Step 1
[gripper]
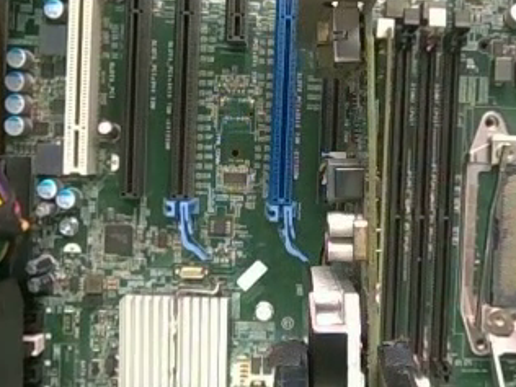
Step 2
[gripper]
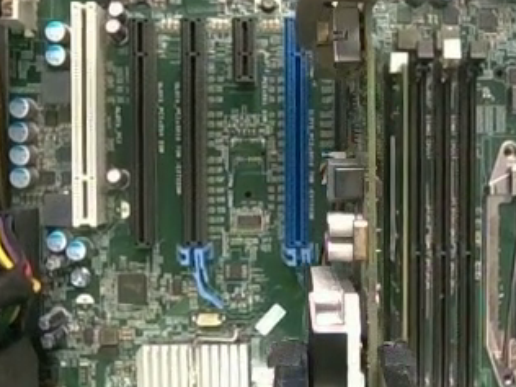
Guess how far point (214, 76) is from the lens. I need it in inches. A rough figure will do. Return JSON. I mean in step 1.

{"value_in": 11}

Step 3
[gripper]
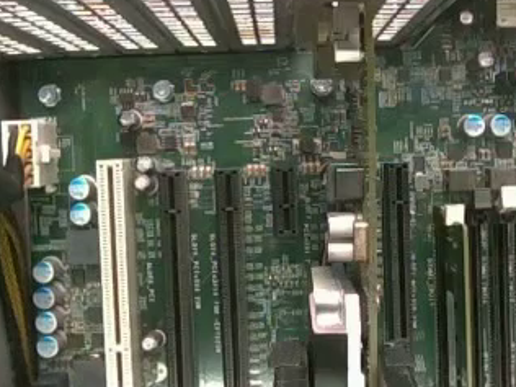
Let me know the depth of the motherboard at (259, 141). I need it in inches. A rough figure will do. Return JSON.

{"value_in": 9}

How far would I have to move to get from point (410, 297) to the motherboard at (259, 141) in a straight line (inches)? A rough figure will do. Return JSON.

{"value_in": 3}

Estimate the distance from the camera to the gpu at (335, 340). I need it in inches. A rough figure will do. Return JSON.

{"value_in": 5}

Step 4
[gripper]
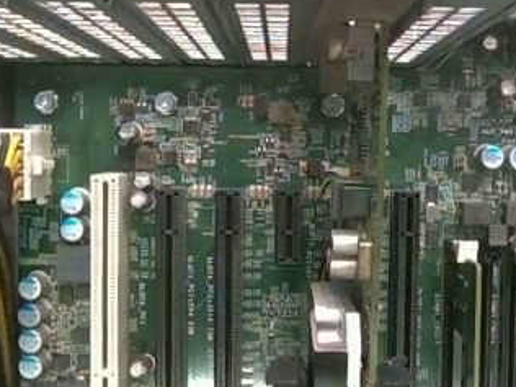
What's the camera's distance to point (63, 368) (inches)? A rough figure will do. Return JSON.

{"value_in": 9}

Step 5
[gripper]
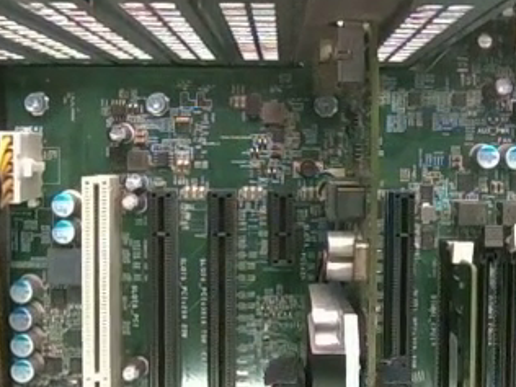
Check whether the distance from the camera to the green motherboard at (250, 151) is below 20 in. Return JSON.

{"value": true}

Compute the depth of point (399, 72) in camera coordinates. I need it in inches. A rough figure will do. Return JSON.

{"value_in": 9}

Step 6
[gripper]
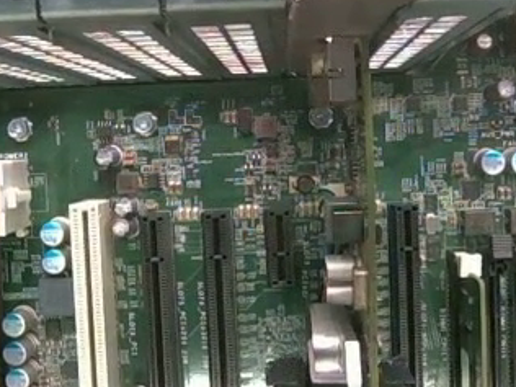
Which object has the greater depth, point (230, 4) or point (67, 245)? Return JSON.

{"value": "point (67, 245)"}

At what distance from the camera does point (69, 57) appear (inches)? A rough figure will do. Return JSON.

{"value_in": 6}

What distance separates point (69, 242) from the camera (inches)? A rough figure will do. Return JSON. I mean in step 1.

{"value_in": 11}

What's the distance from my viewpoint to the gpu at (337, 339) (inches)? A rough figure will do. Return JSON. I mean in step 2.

{"value_in": 5}

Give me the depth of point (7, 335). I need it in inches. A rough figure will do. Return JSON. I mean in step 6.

{"value_in": 9}

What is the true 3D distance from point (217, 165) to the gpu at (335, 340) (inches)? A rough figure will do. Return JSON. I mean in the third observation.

{"value_in": 5}

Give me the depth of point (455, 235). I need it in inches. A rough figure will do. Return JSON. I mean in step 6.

{"value_in": 8}

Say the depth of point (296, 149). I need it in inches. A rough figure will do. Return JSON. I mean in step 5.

{"value_in": 9}

